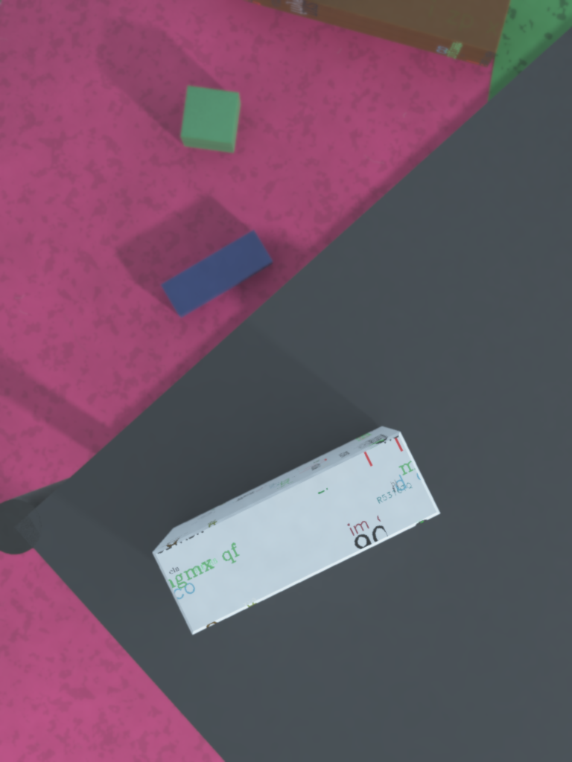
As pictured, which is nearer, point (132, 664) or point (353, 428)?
point (353, 428)

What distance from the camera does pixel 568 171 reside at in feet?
1.515

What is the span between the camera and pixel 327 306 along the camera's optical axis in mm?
461

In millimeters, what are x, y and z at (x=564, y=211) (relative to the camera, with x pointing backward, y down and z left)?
(-462, -61, -100)

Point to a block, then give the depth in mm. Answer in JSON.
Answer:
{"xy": [210, 119], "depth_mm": 835}

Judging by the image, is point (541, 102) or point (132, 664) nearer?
point (541, 102)

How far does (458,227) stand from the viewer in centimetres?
46.2

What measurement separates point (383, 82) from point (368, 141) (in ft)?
0.136

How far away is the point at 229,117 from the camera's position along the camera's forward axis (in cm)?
83.5

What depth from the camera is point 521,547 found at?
460mm

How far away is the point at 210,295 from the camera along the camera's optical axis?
84.8 cm

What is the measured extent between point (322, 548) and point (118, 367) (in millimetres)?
500

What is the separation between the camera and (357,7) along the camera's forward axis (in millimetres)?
831

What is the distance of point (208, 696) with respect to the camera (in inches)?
18.08

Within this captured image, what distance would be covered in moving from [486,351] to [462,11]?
437mm

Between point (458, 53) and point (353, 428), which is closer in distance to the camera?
point (353, 428)

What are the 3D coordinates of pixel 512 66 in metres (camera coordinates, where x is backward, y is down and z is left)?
(-0.869, -0.213, -0.153)

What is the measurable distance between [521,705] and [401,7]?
51.6 cm
